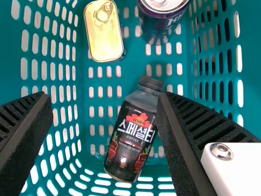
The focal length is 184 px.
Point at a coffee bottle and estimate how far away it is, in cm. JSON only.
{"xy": [131, 140], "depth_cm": 26.6}
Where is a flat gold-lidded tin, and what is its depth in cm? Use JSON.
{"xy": [103, 29], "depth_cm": 29.5}
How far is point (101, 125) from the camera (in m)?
0.348
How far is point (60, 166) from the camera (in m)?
0.274
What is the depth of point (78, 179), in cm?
29.3
